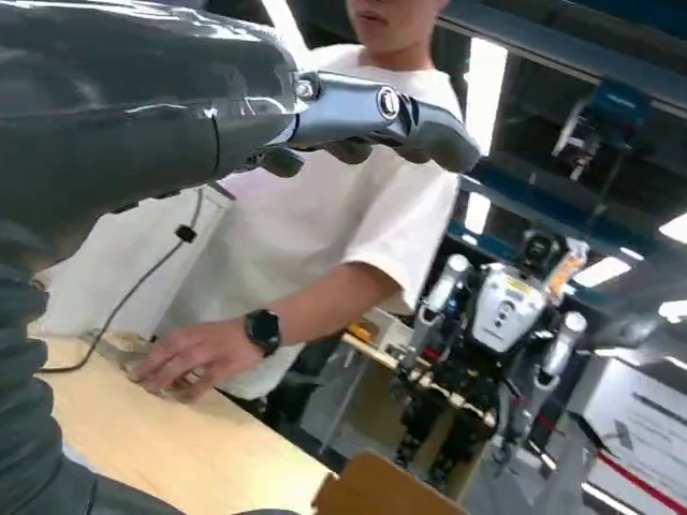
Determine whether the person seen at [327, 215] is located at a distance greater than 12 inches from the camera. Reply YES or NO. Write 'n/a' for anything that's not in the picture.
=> YES
